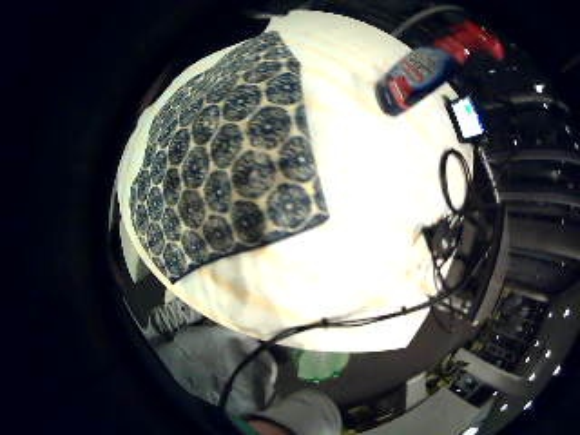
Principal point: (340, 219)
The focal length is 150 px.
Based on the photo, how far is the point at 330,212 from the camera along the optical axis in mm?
182

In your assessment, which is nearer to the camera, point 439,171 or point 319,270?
point 319,270

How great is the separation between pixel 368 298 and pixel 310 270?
13.3 centimetres

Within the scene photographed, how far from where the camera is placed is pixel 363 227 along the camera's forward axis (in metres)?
0.205

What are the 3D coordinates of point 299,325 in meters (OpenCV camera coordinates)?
(-0.066, 0.176, 0.200)

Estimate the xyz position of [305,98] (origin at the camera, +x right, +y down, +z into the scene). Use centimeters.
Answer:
(-4.4, -15.2, 14.3)

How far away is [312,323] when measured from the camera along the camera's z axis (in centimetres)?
20.9

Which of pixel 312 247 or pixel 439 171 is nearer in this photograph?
pixel 312 247

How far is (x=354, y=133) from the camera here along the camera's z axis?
0.175 metres

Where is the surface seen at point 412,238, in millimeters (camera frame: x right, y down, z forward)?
(137, 36, 259)

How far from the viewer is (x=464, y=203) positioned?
1.163 ft

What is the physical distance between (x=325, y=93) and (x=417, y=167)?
0.193 metres

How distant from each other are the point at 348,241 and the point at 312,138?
0.462 feet

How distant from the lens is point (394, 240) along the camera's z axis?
23.7 centimetres

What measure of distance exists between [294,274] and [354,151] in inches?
7.05

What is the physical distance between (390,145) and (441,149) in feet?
0.579

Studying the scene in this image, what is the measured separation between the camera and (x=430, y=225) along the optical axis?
0.919 ft

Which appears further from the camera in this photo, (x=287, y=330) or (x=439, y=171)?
(x=439, y=171)

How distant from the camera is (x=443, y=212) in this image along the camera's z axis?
300 millimetres

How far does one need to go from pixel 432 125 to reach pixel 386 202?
0.752ft

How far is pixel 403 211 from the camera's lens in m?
0.234
